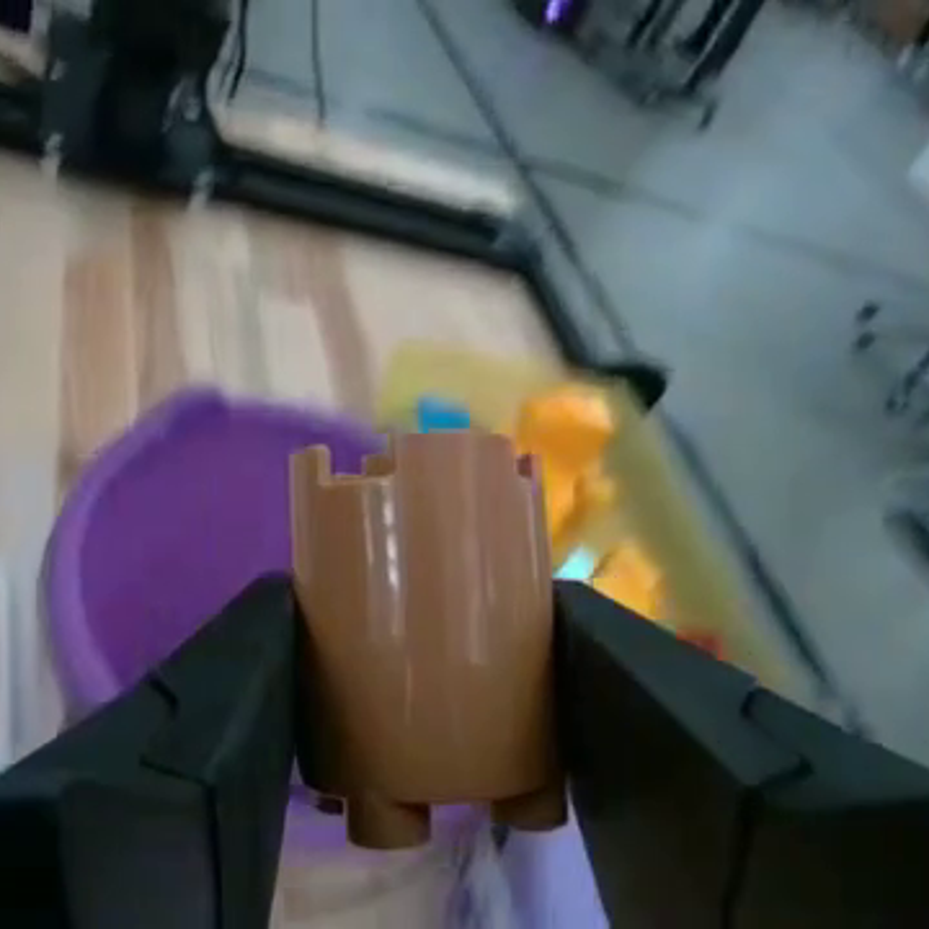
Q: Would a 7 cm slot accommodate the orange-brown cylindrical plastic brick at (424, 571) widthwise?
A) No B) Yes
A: B) Yes
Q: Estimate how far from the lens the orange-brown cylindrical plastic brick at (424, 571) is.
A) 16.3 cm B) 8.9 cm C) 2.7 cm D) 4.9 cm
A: B) 8.9 cm
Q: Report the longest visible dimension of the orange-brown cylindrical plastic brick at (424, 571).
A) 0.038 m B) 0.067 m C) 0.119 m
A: A) 0.038 m
